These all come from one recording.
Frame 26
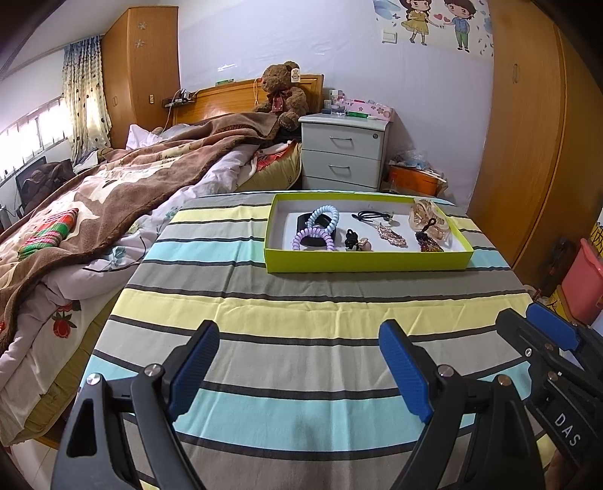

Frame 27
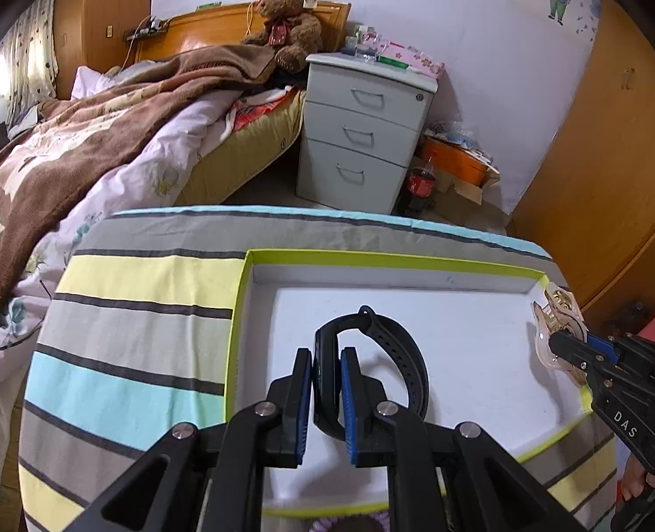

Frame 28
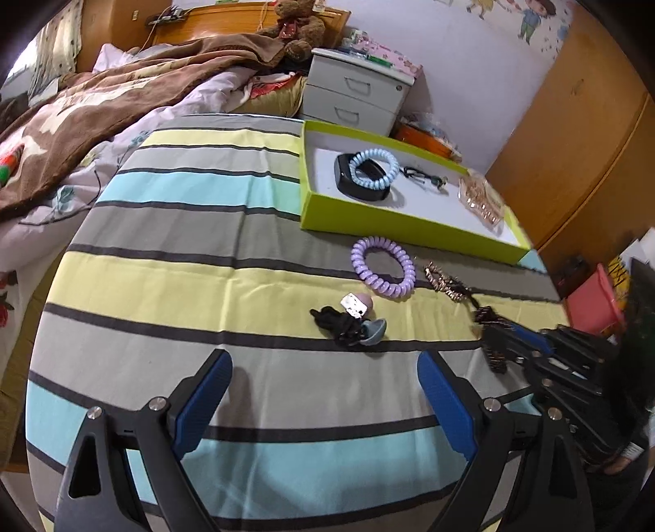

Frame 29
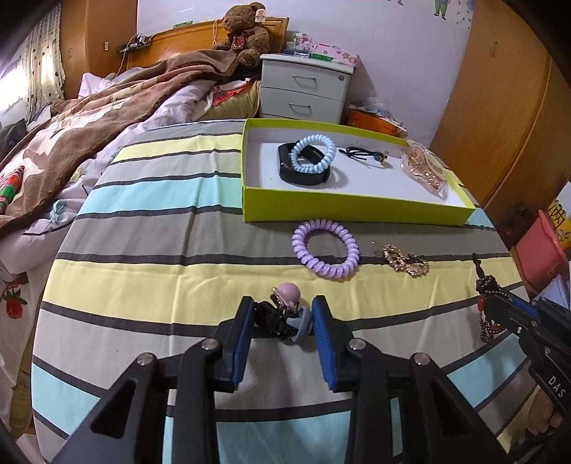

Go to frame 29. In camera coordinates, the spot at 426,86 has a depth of 85cm.
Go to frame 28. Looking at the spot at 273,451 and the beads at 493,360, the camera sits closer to the spot at 273,451.
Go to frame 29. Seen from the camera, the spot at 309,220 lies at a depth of 18cm.
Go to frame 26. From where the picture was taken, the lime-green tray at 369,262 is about 26cm away.
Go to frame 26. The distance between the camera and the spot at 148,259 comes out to 29cm.
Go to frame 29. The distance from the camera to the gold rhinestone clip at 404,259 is 17cm.
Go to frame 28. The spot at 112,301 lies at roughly 12cm from the camera.
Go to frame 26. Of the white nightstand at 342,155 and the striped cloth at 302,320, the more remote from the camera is the white nightstand.
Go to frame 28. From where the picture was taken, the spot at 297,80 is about 78cm away.
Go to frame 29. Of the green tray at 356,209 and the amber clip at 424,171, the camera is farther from the amber clip.
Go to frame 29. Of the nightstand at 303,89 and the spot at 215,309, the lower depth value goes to the spot at 215,309.
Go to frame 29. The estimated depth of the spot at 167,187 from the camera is 19cm.
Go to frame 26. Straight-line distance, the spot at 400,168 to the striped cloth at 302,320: 122cm.
